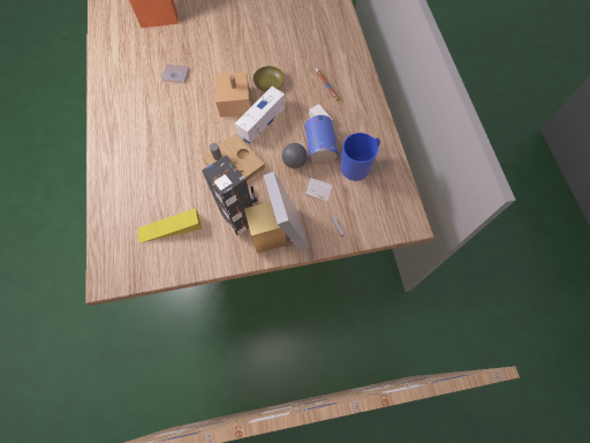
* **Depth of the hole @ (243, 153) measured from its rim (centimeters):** 1.4
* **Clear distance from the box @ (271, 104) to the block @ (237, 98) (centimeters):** 1.9
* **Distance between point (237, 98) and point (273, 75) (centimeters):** 17.0
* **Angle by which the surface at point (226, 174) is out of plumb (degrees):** 90
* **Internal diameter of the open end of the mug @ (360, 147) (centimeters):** 8.0
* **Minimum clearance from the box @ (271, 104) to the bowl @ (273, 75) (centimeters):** 1.7
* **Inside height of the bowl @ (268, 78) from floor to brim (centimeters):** 1.7
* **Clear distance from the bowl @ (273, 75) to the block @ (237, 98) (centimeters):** 1.5
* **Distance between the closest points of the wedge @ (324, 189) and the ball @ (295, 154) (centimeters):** 3.7
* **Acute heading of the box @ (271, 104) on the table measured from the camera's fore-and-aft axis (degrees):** 39
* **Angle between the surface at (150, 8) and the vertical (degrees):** 0
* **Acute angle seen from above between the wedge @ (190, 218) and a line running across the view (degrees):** 14
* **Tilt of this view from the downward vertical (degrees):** 22
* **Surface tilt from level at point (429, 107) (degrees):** 90
